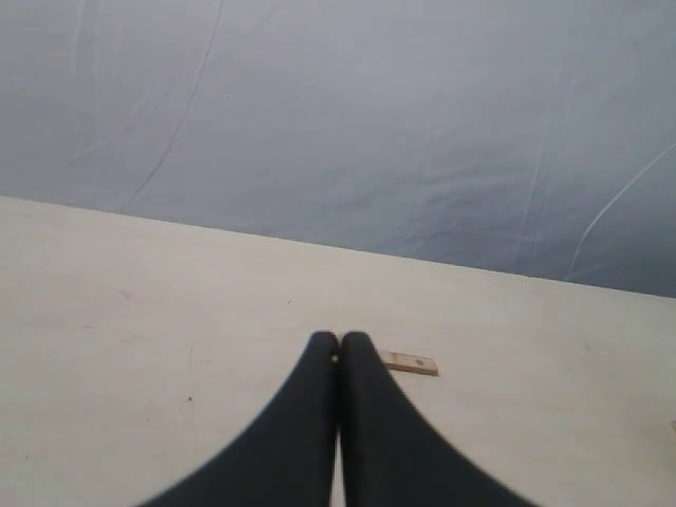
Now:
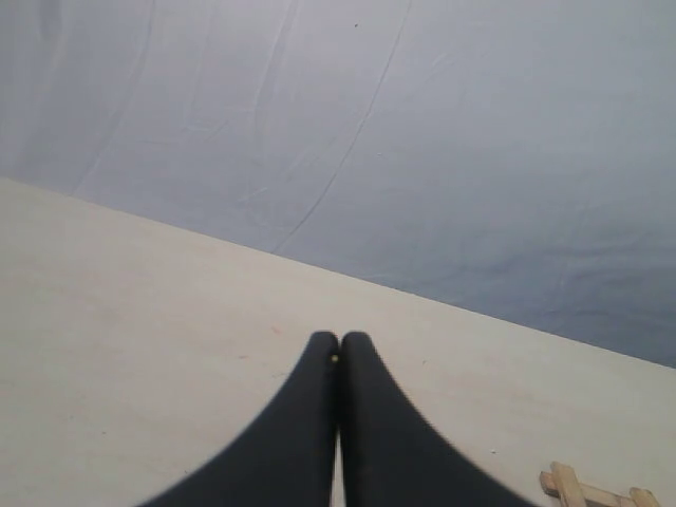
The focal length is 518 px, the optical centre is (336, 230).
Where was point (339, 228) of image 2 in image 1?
[194, 178]
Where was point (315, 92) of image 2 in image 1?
[145, 29]
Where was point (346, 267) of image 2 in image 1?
[208, 218]
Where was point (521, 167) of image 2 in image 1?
[370, 101]
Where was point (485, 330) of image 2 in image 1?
[348, 262]
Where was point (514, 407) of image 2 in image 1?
[376, 329]
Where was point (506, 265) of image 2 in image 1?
[365, 198]
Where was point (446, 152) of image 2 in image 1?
[296, 90]
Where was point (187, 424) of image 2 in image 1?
[26, 408]
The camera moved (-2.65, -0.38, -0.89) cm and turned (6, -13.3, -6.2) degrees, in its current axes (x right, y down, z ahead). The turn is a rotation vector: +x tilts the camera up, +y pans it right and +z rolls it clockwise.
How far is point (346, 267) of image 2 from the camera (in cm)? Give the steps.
Same point in image 1: (208, 218)
Lens distortion: small
Corrected for the turn = (208, 218) rotated by (-6, 13.3, 6.2) degrees = (330, 265)
Disparity in x = 330 - 346 = -16 px
Pixels from centre = 330 - 336 = -6 px
Depth = (focal length · move right - pixels from centre · move ahead) / disparity = (518 · (-2.65) - (-6) · (-0.89)) / (-16) = (-1372.7 - 5.34) / (-16) = -1378.04 / (-16) = 86.1 cm
